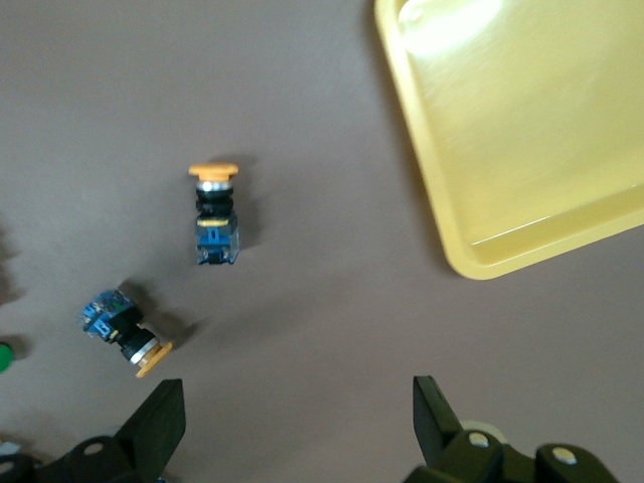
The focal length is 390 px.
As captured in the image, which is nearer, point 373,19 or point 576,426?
point 373,19

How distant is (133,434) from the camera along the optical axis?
113 mm

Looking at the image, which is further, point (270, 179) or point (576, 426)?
point (576, 426)

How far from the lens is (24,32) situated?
0.292m

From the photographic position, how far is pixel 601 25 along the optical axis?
1.030 feet

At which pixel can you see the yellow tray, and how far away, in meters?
[522,131], 0.333 meters

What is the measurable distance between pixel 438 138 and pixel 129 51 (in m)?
0.257

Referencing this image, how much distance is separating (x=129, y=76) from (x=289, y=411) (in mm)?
339

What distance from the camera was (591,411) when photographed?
42.0 centimetres

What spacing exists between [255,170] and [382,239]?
128 mm

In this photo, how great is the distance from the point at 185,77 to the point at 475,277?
29.2cm

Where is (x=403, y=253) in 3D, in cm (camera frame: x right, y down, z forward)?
(7.2, 0.9, 35.7)

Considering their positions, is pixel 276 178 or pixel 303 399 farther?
pixel 303 399

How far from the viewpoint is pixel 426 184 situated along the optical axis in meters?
0.316

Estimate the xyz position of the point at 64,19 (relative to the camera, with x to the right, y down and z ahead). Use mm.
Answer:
(-195, -168, 291)

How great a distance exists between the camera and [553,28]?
31.2 centimetres

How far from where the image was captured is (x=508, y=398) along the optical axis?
1.344 feet

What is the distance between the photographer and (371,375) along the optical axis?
1.287 ft
